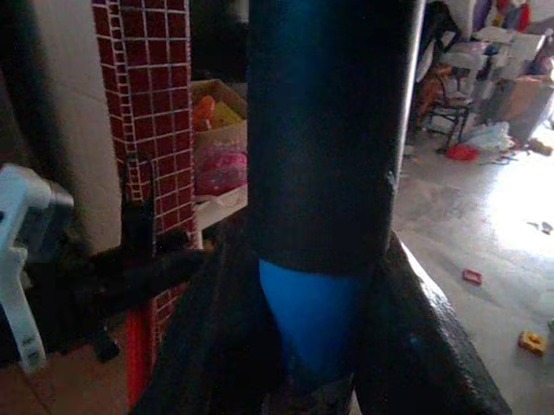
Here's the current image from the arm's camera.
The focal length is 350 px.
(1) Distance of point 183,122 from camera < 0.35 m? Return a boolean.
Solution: False
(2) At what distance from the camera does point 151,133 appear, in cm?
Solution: About 77.5 cm.
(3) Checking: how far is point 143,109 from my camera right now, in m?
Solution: About 0.744 m.
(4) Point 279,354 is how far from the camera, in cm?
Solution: About 6.3 cm.
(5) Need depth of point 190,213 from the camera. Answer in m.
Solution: About 0.939 m.
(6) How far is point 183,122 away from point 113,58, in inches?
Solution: About 8.2 in.
